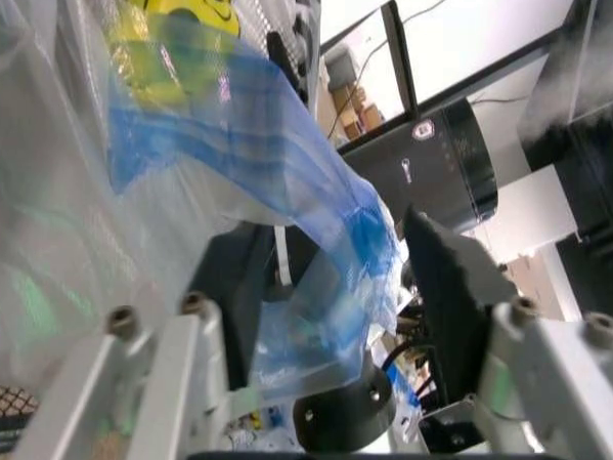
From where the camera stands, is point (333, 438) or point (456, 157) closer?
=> Going with point (333, 438).
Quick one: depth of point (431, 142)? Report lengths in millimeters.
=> About 668 mm.
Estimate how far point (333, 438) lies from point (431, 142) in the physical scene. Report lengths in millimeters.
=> approx 574 mm
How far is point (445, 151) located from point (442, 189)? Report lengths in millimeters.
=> Estimated: 60 mm.
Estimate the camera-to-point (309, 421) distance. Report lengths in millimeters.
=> 205 mm or so.
